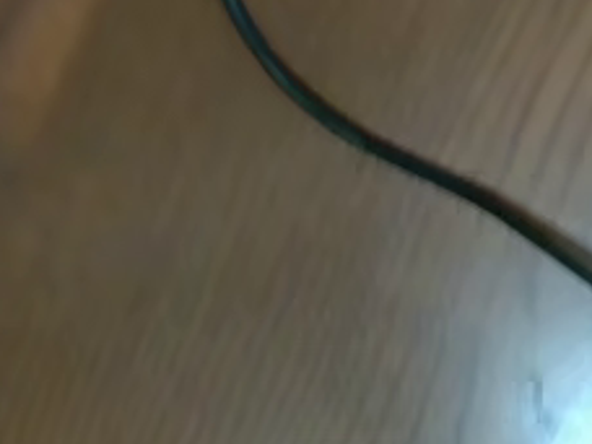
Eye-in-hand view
Where along the depth axis is point <380, 40>, counting from the camera? Tell me briefly.

Point <380, 40> is at a depth of 23.8 centimeters.

Could you tell me how far apart point <170, 292> and point <492, 6> really are? Tell me briefly.

The distance from point <170, 292> to point <492, 6> is 12.5 centimeters.

What is the direct line distance between point <315, 198> and point <133, 68>? Use a full sentence.

A string stretched from point <315, 198> to point <133, 68> would measure 6.1 centimeters.

Let me check the distance from point <582, 442> to point <533, 224>. Tell me briefly.

As the crow flies, point <582, 442> to point <533, 224> is 7.5 centimeters.

What distance is point <133, 68> from the camera at? Tell me briefly.

The camera sees point <133, 68> at a depth of 24.8 centimeters.

Estimate the distance from the camera to point <170, 292>. Tell me briefly.

Measured from the camera, point <170, 292> is 26.1 centimeters away.

